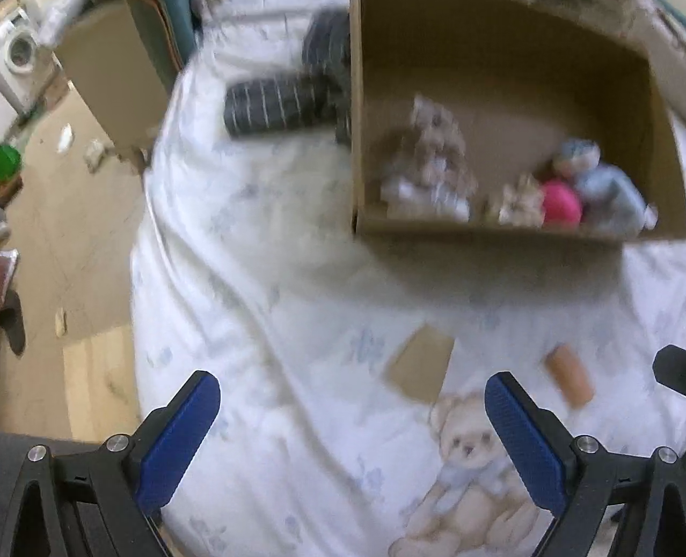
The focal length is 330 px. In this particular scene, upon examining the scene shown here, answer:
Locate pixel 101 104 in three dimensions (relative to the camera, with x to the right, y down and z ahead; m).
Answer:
(-0.666, -0.473, 0.630)

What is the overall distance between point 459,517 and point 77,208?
1.339 m

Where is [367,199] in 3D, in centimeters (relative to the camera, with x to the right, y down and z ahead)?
(1.9, -6.3, 25.8)

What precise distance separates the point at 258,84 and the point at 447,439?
370mm

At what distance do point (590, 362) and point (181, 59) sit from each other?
0.671 meters

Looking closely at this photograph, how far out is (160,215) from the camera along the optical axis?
26.4 centimetres

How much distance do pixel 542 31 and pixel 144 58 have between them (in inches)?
30.43

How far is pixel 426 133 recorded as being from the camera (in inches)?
8.46

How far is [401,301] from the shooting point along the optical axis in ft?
0.756

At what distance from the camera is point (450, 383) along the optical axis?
8.16 inches

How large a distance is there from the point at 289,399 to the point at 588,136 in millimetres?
376

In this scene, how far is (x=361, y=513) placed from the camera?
0.565ft

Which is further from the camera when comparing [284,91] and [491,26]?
[284,91]

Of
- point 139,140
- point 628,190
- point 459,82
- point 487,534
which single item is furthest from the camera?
point 139,140

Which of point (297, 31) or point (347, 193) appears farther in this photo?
point (297, 31)

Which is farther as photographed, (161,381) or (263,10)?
(263,10)

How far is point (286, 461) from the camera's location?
18.8cm

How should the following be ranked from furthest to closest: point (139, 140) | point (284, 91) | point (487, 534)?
point (139, 140), point (284, 91), point (487, 534)

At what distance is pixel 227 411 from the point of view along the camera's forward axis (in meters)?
0.203

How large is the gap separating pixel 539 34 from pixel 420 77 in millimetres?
124

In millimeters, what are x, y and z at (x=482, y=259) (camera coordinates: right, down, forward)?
(110, -15, 245)

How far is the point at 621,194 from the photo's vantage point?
187 mm

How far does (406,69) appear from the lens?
10.26 inches
